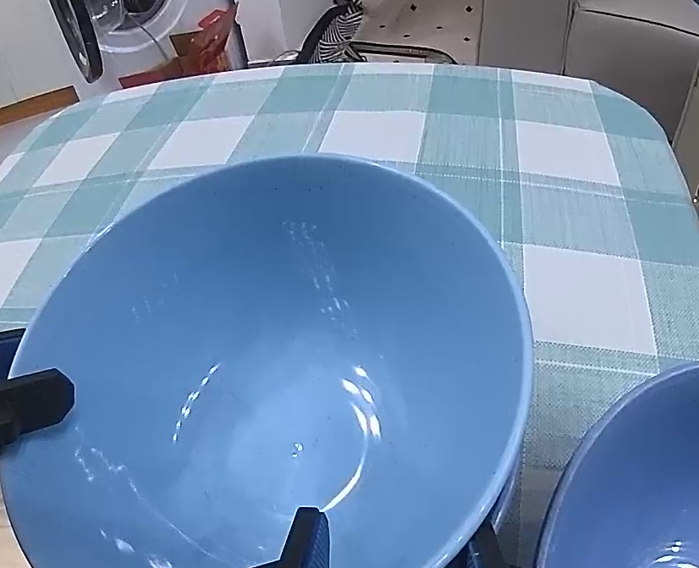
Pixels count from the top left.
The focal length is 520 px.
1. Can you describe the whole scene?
A glossy blue bowl fills much of the view, with black gripper fingers at its edges and part of another blue bowl at the right. The table has a green and white checked cloth. Behind it are a front-loading washing machine, something red, and a pale patterned floor.
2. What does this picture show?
It shows a shiny blue bowl up close with dark gripper fingers near it, over a table covered with a green and white checked cloth.
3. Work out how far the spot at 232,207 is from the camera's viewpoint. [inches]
7.8 inches.
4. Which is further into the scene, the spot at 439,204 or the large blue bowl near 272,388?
The large blue bowl near 272,388.
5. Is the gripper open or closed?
The gripper is open, with its fingers spread apart.
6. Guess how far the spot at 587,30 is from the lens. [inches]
35.7 inches.
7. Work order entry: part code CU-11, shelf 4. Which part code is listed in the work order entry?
CU-11
